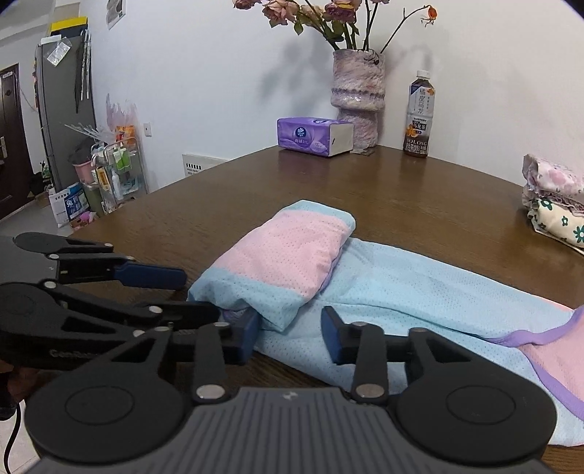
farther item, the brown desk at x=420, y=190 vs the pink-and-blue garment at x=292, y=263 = brown desk
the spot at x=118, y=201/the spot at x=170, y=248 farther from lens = spot at x=118, y=201
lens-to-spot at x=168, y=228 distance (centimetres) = 29.7
